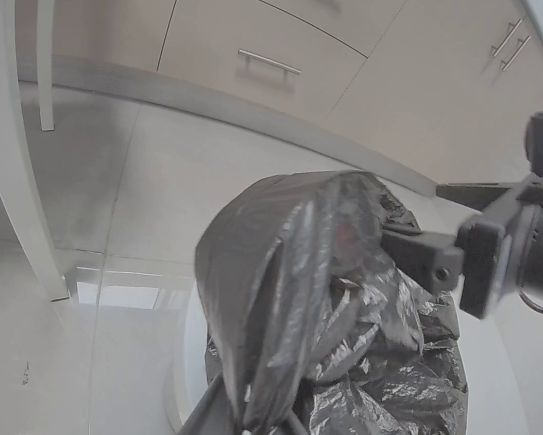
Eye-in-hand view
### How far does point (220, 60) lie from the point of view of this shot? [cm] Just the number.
54.6

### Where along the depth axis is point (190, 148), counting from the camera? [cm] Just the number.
59.4

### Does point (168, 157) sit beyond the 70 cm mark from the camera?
Nope

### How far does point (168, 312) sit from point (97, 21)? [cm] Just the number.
57.9

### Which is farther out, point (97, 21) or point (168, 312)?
point (97, 21)

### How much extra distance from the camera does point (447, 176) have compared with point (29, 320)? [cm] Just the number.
78.7

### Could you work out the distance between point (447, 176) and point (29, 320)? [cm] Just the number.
133.9

